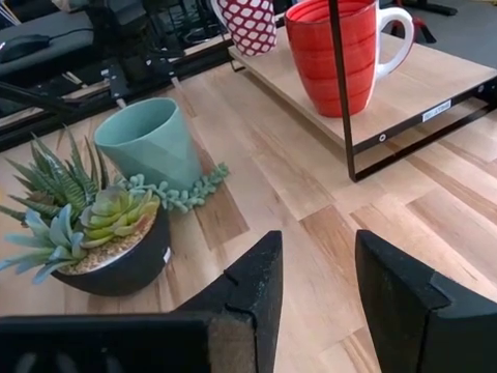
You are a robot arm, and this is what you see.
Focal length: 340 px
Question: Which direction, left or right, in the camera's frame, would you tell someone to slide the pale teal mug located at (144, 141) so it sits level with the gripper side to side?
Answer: right

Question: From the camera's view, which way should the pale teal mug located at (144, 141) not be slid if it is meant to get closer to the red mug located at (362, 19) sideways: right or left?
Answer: left

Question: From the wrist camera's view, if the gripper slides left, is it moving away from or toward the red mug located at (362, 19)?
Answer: away from

